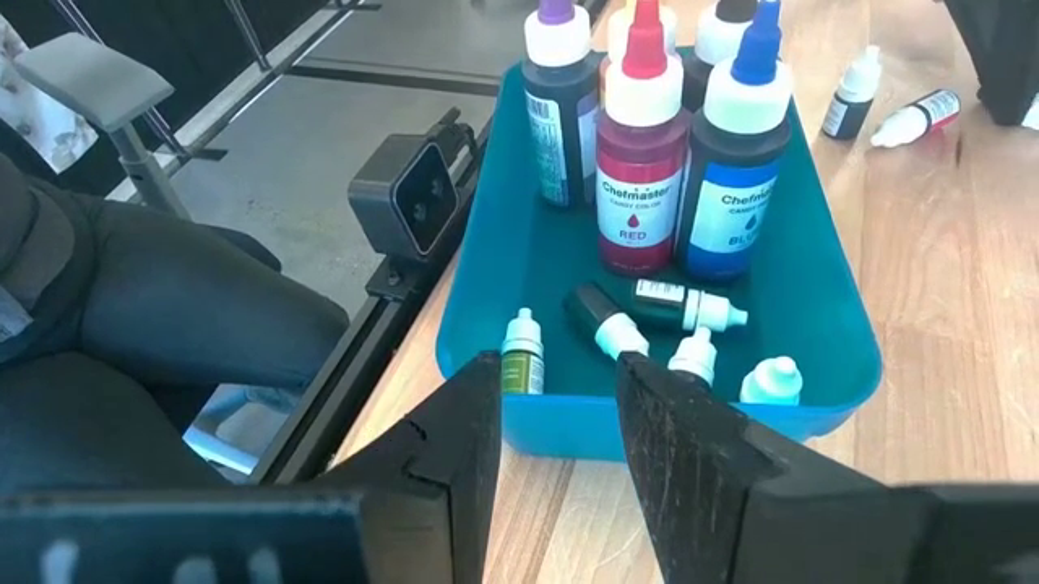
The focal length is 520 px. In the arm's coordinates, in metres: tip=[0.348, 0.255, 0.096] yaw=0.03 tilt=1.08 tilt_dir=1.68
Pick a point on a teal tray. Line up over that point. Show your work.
Teal tray: pixel (582, 427)
Going straight down, the gripper lands at: (592, 529)
Gap right in the image ≈ 0.001 m
Gap up in the image ≈ 0.018 m
Image right, in the arm's axes = (cos(yaw), sin(yaw)) = (cos(0.03), sin(0.03)) = (1.000, 0.030)
Image up, in the arm's axes = (-sin(yaw), cos(yaw)) = (-0.030, 1.000)
Move = gap right * image right + gap up * image up = 0.001 * (1.000, 0.030) + 0.018 * (-0.030, 1.000) = (0.000, 0.018) m
Target = tip + move = (0.348, 0.255) + (0.000, 0.018) = (0.348, 0.273) m
Length of the move = sqrt(0.000^2 + 0.018^2) = 0.018 m
Lined up already (within 0.02 m)? 0.018 < 0.02, so yes
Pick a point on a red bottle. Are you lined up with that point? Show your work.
Red bottle: pixel (918, 114)
Going straight down, the gripper lands at: (592, 529)
Gap right in the image ≈ 0.190 m
Gap up in the image ≈ 0.188 m
Image right, in the arm's axes = (cos(yaw), sin(yaw)) = (cos(0.03), sin(0.03)) = (1.000, 0.030)
Image up, in the arm's axes = (-sin(yaw), cos(yaw)) = (-0.030, 1.000)
Move = gap right * image right + gap up * image up = 0.190 * (1.000, 0.030) + 0.188 * (-0.030, 1.000) = (0.184, 0.194) m
Target = tip + move = (0.348, 0.255) + (0.184, 0.194) = (0.532, 0.449) m
Length of the move = sqrt(0.184^2 + 0.194^2) = 0.267 m
Lined up (within 0.02 m)? 0.267 >= 0.02, so no
